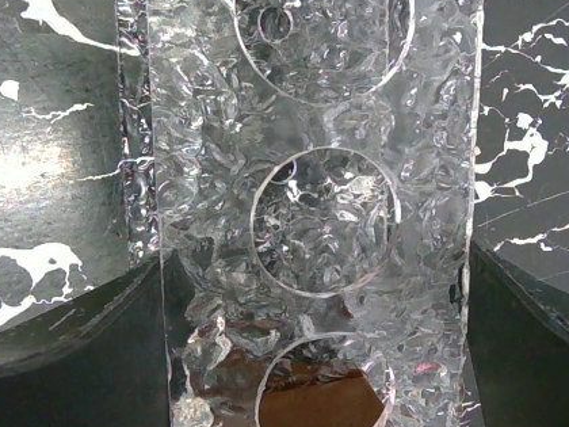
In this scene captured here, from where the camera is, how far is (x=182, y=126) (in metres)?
0.114

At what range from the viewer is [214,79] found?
0.111 meters

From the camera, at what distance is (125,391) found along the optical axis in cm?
10.1

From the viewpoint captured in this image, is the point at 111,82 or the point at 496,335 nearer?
the point at 496,335

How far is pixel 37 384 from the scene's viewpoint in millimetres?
72

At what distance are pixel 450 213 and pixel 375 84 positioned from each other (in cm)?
3.8

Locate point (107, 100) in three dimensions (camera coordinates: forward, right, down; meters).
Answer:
(0.176, -0.057, -0.037)

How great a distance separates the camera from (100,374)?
9.1 cm

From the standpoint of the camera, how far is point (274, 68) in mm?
112

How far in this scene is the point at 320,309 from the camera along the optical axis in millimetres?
126

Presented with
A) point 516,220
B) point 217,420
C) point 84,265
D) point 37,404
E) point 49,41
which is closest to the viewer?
point 37,404

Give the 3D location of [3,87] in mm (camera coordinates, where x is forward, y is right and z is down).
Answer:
(168, -86, -39)

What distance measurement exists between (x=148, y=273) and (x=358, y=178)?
0.051 m

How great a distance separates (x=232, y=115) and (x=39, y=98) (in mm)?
88

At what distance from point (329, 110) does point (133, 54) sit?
3.40 inches

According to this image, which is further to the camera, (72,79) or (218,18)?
(72,79)

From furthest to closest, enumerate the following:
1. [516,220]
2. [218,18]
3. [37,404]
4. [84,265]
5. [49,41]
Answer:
[516,220], [84,265], [49,41], [218,18], [37,404]

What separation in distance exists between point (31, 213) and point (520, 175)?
18.8cm

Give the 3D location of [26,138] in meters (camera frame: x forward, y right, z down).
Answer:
(0.174, -0.081, -0.024)

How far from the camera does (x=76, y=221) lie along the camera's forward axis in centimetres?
18.4

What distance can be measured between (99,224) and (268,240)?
0.286 ft

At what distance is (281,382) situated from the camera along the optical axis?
0.423 ft

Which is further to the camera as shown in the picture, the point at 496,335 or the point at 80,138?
the point at 80,138
